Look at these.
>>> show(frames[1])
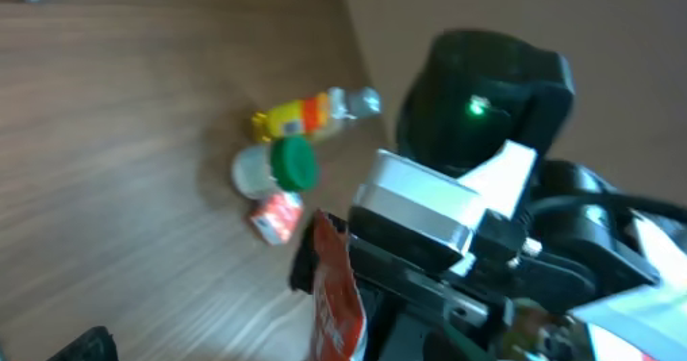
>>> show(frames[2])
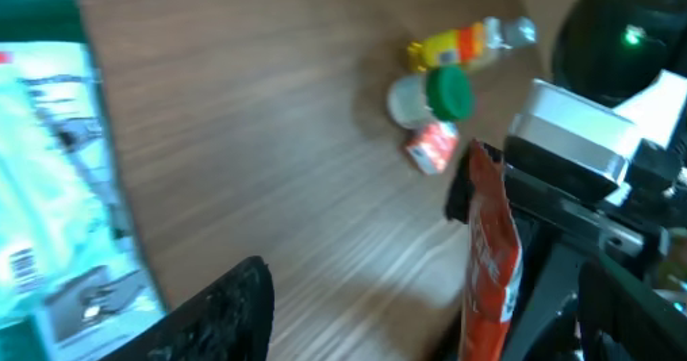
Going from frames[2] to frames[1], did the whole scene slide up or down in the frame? down
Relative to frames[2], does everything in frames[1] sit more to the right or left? left
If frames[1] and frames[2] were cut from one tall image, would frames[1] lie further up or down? up
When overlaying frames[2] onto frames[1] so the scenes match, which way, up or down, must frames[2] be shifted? down
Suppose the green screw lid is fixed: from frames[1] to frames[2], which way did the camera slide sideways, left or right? left
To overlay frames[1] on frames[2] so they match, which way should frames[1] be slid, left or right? right
